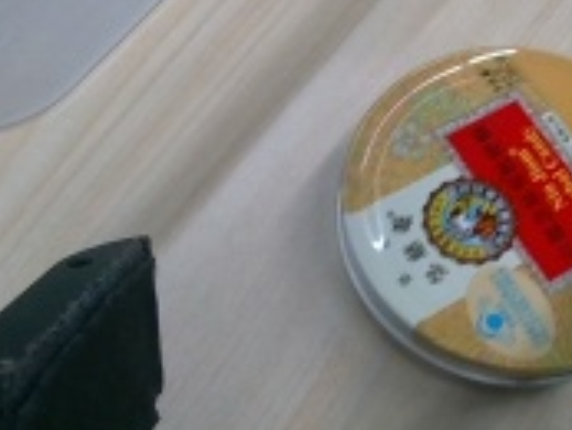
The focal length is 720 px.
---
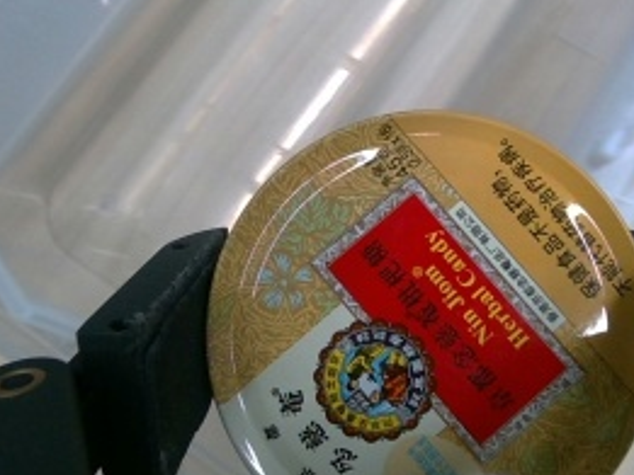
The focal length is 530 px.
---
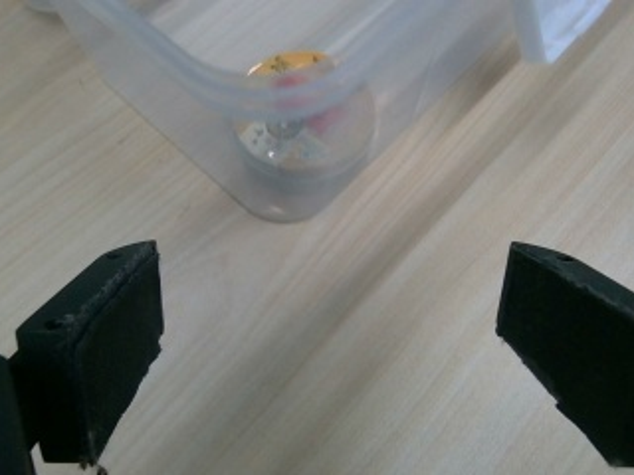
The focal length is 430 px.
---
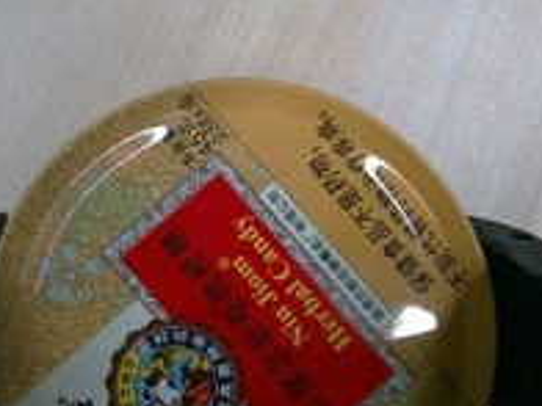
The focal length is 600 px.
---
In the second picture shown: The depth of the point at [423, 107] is 24.3 cm.
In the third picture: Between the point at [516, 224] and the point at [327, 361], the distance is 11.4 cm.
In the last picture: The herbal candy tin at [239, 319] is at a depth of 7.2 cm.
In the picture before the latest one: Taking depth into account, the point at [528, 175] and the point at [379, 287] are 9.9 cm apart.
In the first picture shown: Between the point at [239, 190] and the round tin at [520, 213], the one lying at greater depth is the point at [239, 190].
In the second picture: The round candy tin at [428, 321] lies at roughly 7.6 cm from the camera.
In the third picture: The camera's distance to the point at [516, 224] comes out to 21.6 cm.
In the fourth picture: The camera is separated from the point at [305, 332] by 7.3 cm.
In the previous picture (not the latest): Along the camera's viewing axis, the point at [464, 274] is 20.6 cm out.
